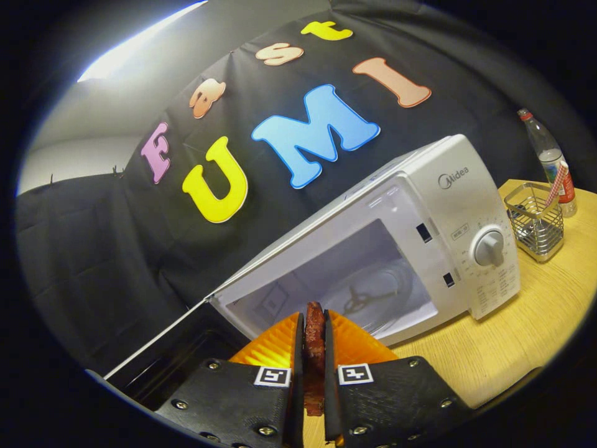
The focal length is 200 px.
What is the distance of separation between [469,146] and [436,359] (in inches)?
11.14

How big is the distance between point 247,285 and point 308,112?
0.61m

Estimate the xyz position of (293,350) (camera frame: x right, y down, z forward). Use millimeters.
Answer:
(-4, 72, 84)

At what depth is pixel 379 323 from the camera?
0.26 meters

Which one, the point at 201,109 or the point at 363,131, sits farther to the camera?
the point at 201,109

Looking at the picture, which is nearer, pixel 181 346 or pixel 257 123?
pixel 181 346

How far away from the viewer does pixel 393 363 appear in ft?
0.19

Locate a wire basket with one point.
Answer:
[534, 221]

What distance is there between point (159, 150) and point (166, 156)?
94 mm

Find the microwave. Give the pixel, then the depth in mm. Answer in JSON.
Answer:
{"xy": [407, 249], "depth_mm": 158}

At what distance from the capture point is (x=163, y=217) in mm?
832

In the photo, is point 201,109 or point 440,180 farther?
point 201,109

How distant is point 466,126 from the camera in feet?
1.34

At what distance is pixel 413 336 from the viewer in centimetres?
22.6

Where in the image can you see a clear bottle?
(548, 155)

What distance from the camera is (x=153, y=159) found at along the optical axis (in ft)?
2.73

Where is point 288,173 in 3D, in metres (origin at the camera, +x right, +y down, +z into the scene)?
(-0.034, -0.183, 0.623)

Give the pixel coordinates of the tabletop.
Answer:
(507, 348)

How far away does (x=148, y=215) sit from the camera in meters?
0.85

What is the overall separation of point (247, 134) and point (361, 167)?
41.9 cm

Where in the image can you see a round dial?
(490, 248)

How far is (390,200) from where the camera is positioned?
153 mm
